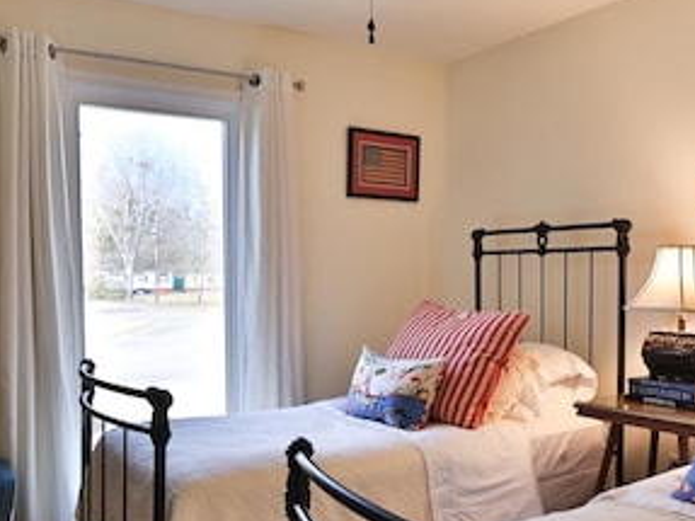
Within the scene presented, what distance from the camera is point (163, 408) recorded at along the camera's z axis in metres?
2.22

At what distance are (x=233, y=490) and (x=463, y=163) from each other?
257 cm

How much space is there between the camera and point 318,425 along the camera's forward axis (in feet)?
9.45

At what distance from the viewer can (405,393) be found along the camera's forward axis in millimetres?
2878

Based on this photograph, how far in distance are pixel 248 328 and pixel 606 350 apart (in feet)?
5.58

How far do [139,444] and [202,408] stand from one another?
47.9 inches

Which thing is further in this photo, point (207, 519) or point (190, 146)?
point (190, 146)

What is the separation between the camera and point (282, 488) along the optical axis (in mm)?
2282

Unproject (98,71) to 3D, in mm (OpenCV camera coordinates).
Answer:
(-1063, -801, 3543)

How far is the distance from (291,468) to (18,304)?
2135 millimetres

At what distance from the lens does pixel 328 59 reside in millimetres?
4091

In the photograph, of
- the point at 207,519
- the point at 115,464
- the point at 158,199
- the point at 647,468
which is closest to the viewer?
the point at 207,519

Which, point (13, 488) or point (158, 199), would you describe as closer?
point (13, 488)

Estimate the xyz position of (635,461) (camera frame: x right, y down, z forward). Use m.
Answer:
(1.27, 0.88, 3.17)

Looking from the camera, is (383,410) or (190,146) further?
(190,146)

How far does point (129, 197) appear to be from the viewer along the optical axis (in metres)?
3.67

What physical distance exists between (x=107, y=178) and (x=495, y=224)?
1.90 m

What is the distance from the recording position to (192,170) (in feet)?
12.5

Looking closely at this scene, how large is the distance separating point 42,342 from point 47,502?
2.19 feet

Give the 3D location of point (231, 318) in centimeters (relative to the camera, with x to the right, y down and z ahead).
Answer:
(-56, 30, 383)

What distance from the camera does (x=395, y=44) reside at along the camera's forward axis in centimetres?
411

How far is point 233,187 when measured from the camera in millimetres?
3853

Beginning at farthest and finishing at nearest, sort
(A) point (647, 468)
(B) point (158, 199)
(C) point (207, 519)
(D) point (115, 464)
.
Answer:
(B) point (158, 199) → (A) point (647, 468) → (D) point (115, 464) → (C) point (207, 519)
